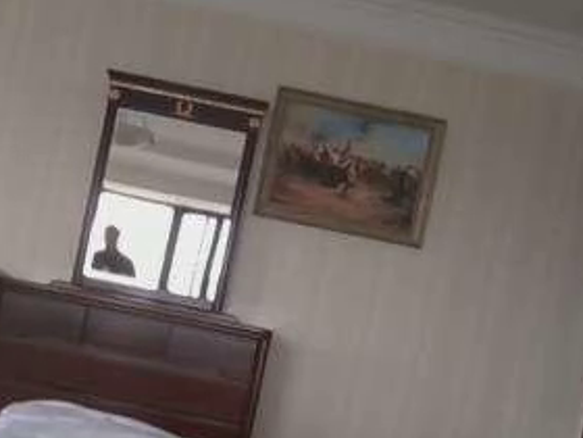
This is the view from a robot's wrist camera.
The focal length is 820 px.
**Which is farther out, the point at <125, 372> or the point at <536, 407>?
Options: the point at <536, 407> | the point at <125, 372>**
the point at <536, 407>

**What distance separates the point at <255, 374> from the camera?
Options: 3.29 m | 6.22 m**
3.29 m

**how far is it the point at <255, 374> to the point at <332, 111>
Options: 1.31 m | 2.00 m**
1.31 m

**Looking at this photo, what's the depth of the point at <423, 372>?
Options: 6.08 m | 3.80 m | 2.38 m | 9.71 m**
3.80 m

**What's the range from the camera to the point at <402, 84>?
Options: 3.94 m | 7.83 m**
3.94 m

